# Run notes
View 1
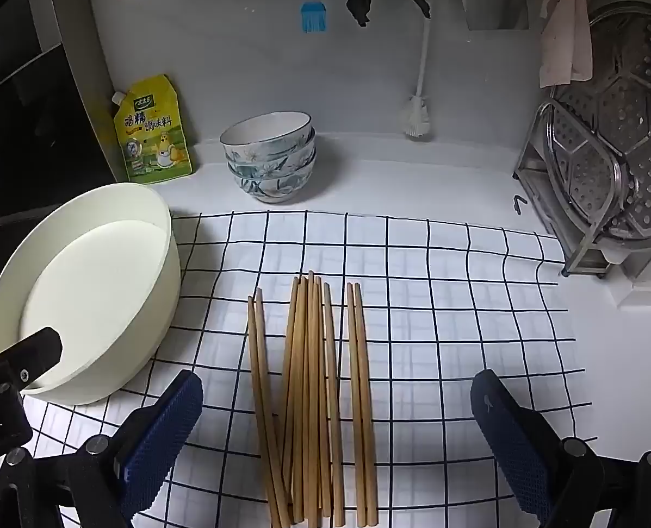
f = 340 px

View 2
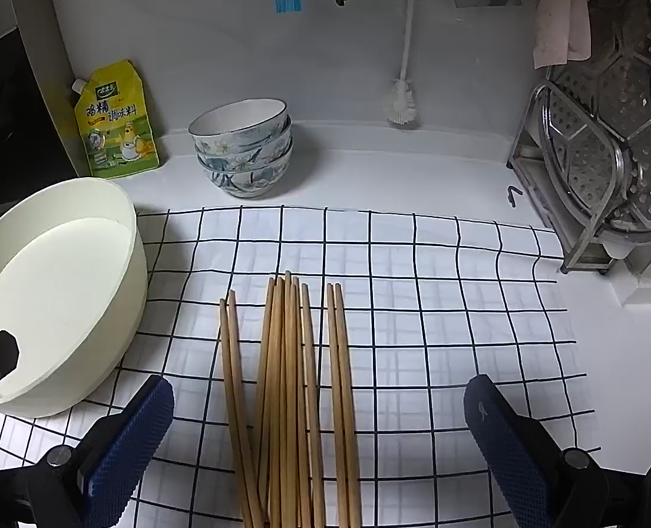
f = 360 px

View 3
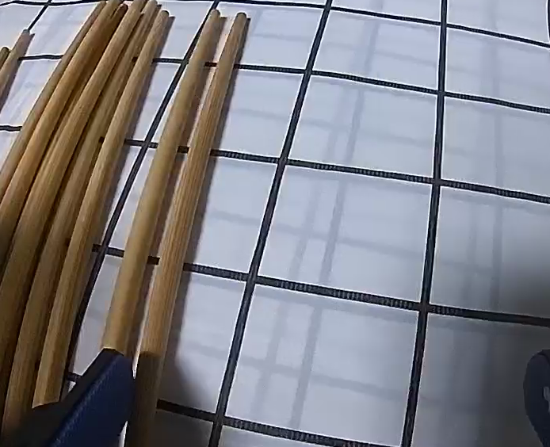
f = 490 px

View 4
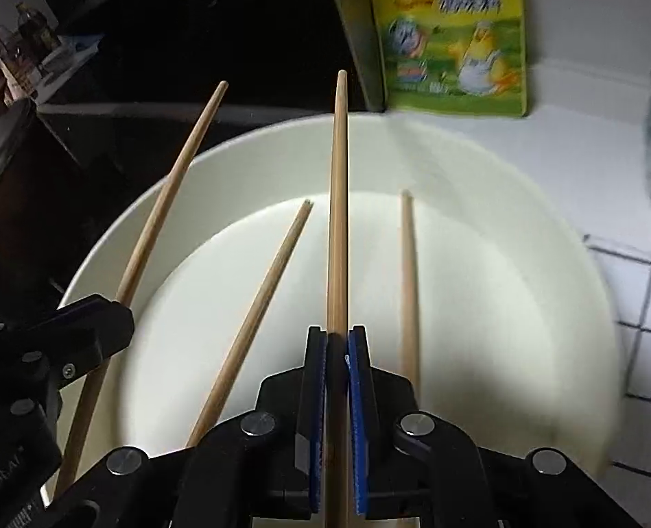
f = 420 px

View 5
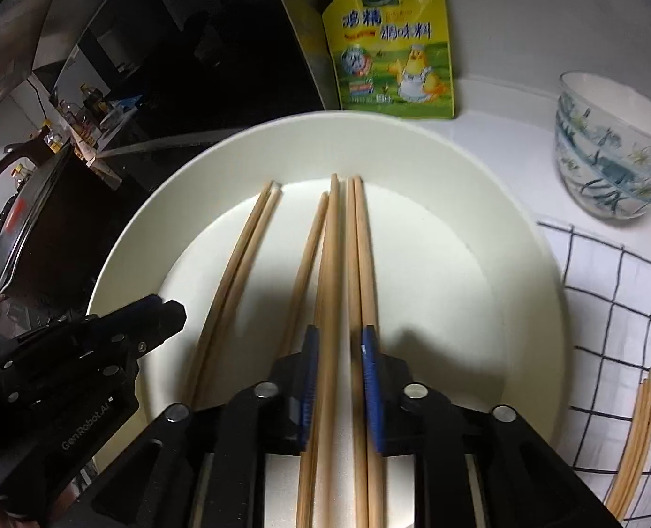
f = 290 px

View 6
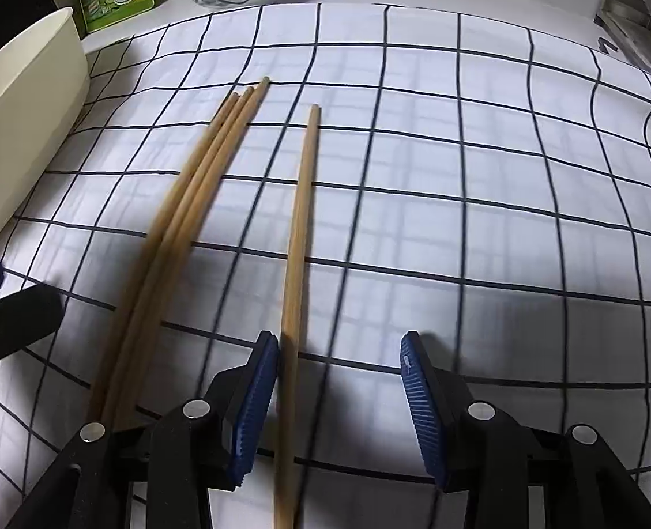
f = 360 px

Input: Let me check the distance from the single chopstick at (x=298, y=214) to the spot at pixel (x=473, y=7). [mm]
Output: 277
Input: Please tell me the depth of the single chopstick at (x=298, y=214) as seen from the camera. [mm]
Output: 153
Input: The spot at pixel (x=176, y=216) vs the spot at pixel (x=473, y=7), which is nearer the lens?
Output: spot at pixel (x=176, y=216)
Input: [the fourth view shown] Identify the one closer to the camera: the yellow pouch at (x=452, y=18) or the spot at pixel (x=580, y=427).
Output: spot at pixel (x=580, y=427)
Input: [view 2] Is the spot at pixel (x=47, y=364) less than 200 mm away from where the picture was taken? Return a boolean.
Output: false
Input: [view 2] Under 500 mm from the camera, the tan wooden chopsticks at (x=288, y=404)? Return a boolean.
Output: true
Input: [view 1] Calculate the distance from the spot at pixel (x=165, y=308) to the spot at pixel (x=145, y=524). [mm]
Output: 208
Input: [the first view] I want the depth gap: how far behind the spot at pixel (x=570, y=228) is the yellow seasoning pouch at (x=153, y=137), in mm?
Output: 92
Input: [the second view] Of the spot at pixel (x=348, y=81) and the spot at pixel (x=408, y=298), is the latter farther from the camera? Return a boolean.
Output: false
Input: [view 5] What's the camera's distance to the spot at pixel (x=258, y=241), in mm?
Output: 211
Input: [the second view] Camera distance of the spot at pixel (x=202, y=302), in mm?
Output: 339
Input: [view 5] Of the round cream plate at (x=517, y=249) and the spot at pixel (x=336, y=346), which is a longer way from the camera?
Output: spot at pixel (x=336, y=346)
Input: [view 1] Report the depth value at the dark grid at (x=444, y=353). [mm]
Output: 296
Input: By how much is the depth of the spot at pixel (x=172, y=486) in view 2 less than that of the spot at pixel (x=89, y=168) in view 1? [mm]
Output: 215
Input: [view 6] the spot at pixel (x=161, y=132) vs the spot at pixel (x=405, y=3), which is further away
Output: spot at pixel (x=405, y=3)
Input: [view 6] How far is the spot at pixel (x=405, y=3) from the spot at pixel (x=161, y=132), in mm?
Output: 238
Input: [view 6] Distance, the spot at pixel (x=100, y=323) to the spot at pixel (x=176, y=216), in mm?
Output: 64
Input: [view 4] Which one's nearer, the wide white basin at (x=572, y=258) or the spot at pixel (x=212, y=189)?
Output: wide white basin at (x=572, y=258)
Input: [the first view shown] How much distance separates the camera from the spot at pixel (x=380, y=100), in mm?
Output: 440
